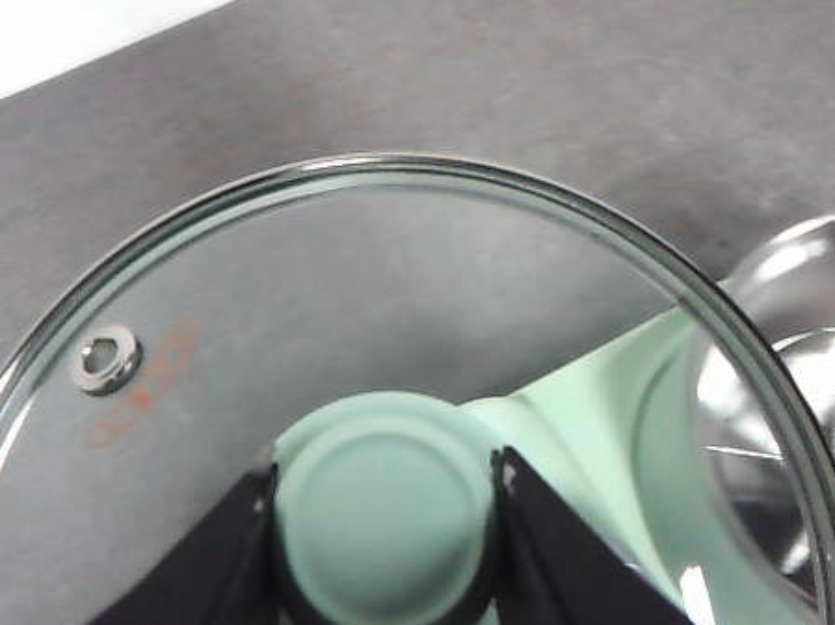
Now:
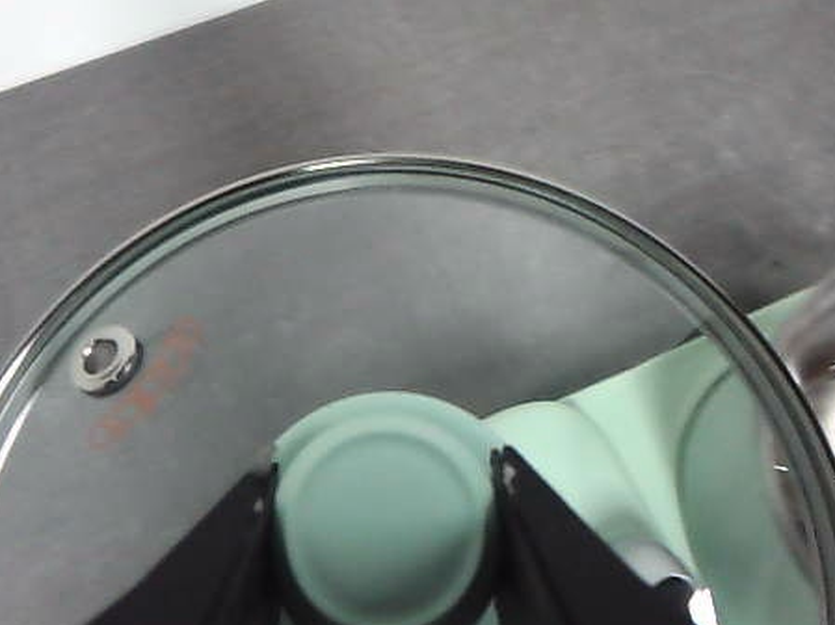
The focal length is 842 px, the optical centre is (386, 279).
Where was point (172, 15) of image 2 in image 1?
[106, 37]
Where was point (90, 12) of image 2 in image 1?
[22, 40]
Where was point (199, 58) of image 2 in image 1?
[138, 78]
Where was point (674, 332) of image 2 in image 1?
[625, 317]
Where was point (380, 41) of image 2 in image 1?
[316, 48]
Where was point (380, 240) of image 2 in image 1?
[324, 247]
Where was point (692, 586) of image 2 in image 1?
hidden
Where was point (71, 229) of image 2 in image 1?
[18, 258]
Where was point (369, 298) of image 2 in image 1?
[317, 305]
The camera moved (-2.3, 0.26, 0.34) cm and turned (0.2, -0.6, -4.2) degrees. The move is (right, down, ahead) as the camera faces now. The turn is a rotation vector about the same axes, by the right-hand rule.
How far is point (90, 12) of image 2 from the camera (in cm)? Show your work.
In image 1: (22, 40)
Lens distortion: small
Without the rotation = (22, 40) rotated by (-0.2, 0.6, 4.2) degrees = (51, 19)
Disparity in x = 51 − 90 = -39 px
Pixels from centre = 51 − 386 = -335 px
Depth = (focal length × move right − pixels from centre × move ahead) ÷ disparity = (842 × (-2.3) − (-335) × 0.34) ÷ (-39) = (-1936.6 − (-113.9)) ÷ (-39) = -1822.7 ÷ (-39) = 46.7 cm
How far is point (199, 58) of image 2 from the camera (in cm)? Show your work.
In image 1: (138, 78)
Lens distortion: small
Without the rotation = (138, 78) rotated by (-0.2, 0.6, 4.2) degrees = (163, 64)
Disparity in x = 163 − 199 = -36 px
Pixels from centre = 163 − 386 = -223 px
Depth = (focal length × move right − pixels from centre × move ahead) ÷ disparity = (842 × (-2.3) − (-223) × 0.34) ÷ (-36) = (-1936.6 − (-75.82)) ÷ (-36) = -1860.78 ÷ (-36) = 51.7 cm
